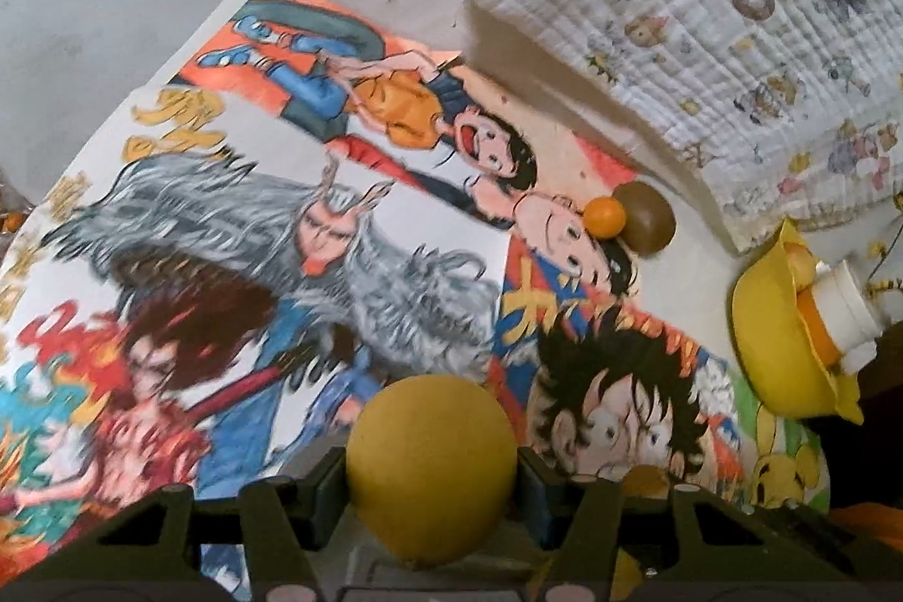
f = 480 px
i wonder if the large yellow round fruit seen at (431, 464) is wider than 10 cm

no

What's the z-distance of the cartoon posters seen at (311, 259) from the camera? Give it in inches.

About 9.2 in from the camera.

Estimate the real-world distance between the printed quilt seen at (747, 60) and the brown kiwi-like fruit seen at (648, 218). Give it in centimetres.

Close to 16.3 cm.

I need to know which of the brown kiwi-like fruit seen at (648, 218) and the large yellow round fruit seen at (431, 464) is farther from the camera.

The brown kiwi-like fruit is farther.

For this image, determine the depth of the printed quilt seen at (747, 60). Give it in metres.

Maybe 0.254 m.

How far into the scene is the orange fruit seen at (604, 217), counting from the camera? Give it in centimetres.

Maybe 34.0 cm.

